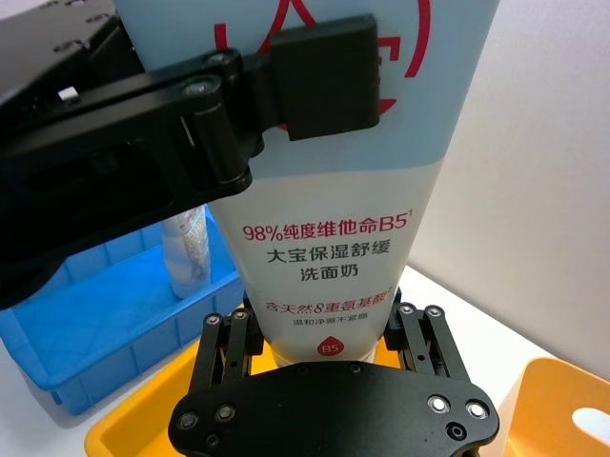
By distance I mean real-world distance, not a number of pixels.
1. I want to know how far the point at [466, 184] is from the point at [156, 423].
About 40.7 centimeters
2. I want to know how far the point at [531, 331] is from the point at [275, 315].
About 46.8 centimeters
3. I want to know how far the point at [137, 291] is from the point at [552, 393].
About 43.8 centimeters
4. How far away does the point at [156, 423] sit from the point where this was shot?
About 31.6 centimeters
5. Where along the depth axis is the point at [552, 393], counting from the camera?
About 32.0 centimeters
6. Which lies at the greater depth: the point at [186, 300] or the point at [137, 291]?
The point at [137, 291]
